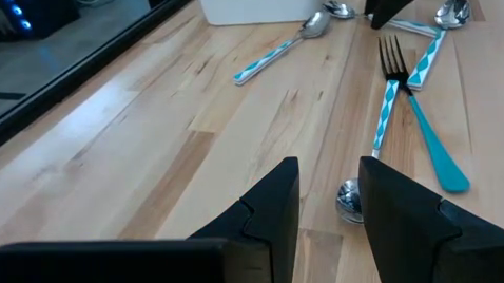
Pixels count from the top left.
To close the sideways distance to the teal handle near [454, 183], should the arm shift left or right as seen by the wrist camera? right
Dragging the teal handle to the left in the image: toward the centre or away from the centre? toward the centre
